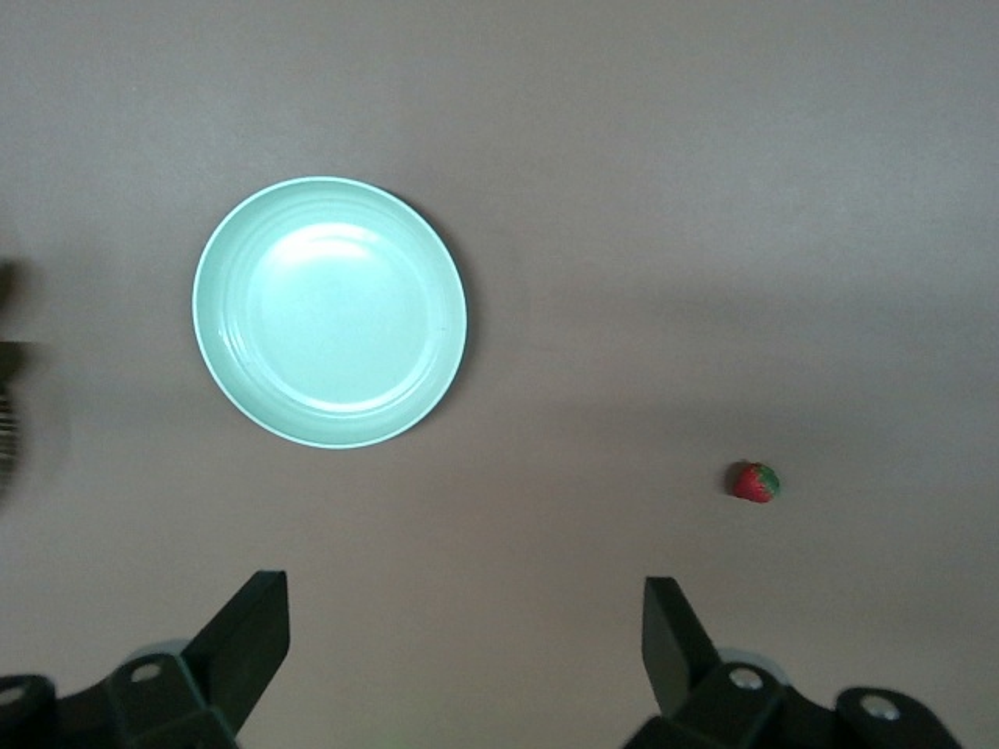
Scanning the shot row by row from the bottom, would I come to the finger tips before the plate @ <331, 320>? Yes.
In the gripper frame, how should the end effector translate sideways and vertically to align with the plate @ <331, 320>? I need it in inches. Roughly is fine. The gripper should go 5 in left and 3 in up.
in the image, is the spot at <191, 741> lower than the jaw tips Yes.
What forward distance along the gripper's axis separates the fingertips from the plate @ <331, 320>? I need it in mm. Estimated 339 mm.
